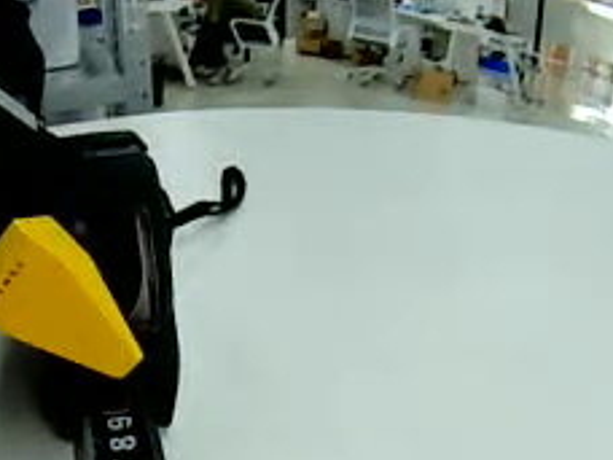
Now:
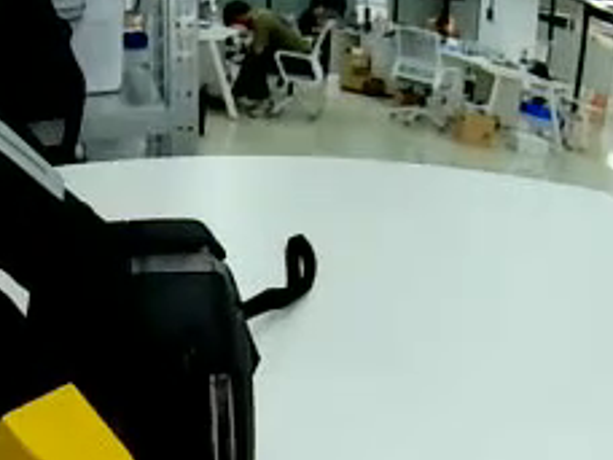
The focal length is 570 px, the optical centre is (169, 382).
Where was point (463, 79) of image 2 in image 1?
[420, 37]
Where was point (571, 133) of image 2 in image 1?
[531, 85]
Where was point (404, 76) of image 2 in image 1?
[360, 37]
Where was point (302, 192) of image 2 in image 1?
[240, 137]
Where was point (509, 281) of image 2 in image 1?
[419, 195]
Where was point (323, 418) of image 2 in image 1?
[246, 289]
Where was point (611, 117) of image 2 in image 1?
[573, 69]
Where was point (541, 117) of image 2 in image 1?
[500, 71]
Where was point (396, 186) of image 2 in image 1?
[326, 129]
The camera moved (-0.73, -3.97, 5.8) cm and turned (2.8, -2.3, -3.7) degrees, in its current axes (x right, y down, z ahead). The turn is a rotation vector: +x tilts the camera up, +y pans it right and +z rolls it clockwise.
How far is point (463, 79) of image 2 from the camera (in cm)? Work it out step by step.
In image 1: (420, 37)
Lens distortion: too large to triangulate
Depth ≈ 336.8 cm
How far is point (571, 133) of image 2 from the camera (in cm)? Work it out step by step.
In image 1: (531, 85)
Lens distortion: too large to triangulate
Depth ≈ 344.6 cm
